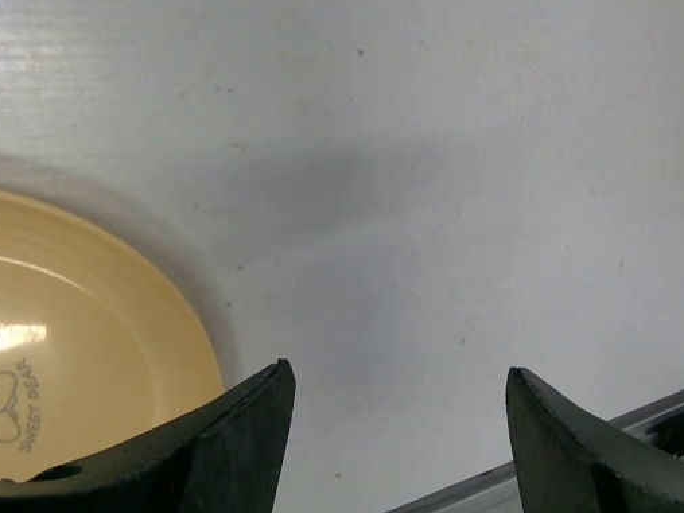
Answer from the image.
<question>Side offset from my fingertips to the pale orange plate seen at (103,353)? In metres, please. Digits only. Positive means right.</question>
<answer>-0.141</answer>
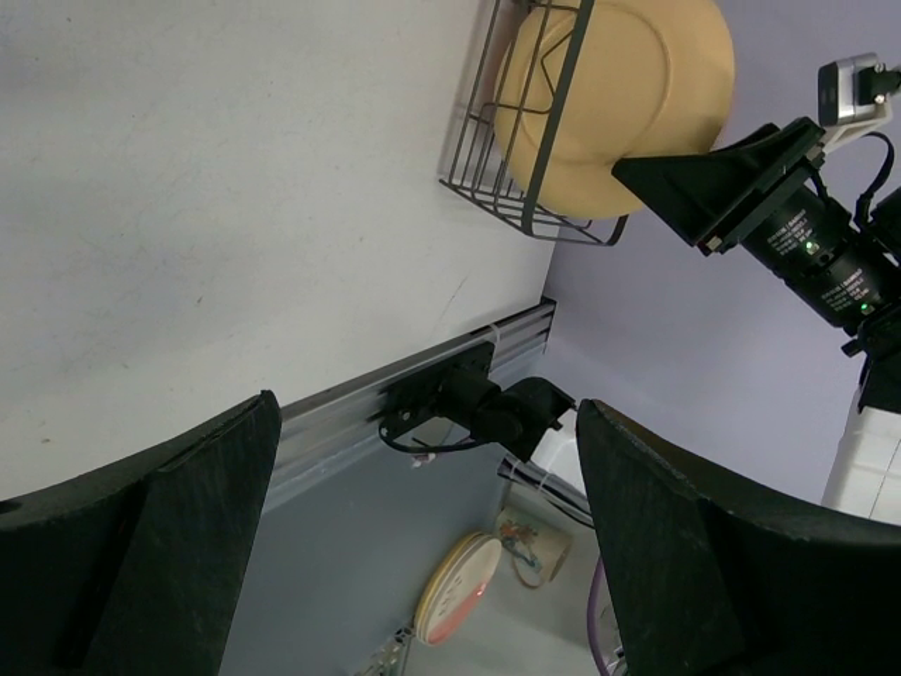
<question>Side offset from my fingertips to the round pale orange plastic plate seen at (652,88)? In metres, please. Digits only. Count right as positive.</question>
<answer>0.153</answer>
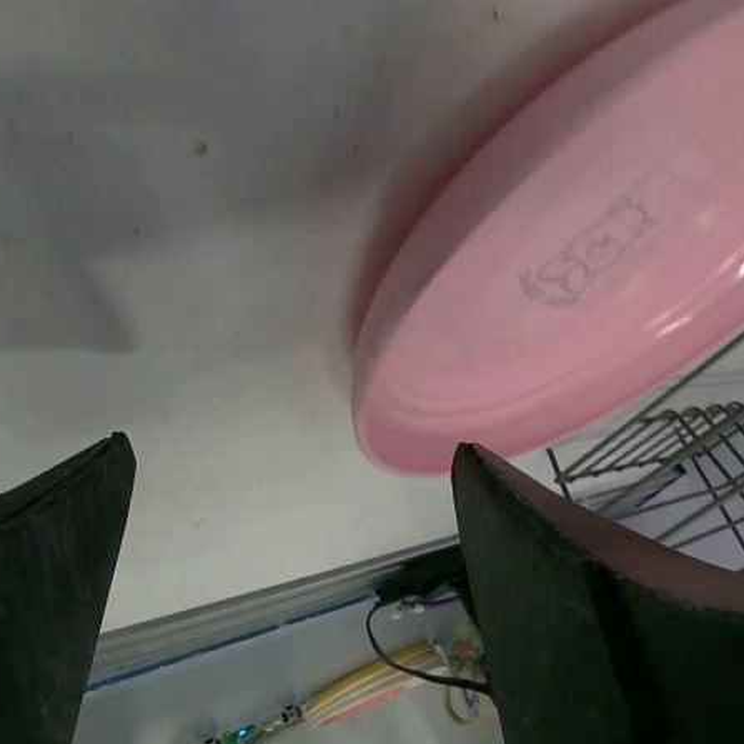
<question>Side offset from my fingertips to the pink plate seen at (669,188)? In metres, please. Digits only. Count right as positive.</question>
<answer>0.118</answer>
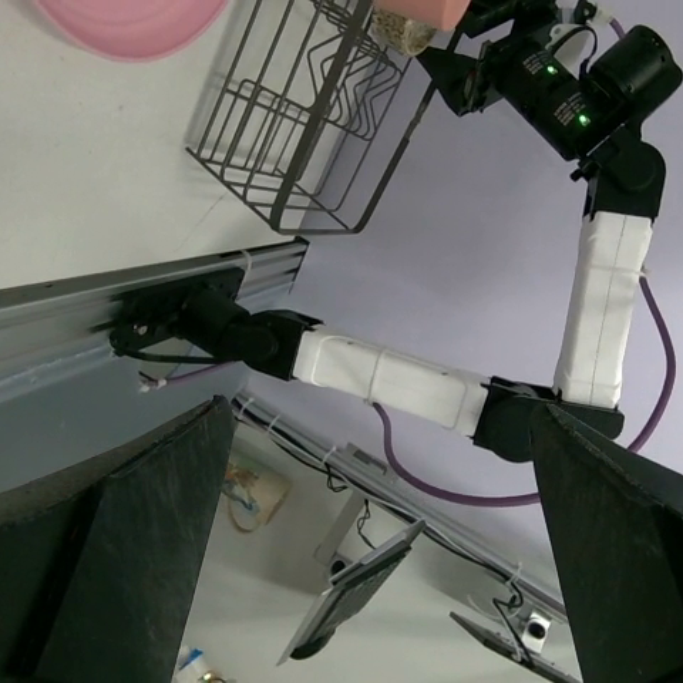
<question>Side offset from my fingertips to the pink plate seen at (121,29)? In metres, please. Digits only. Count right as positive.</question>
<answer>-0.171</answer>
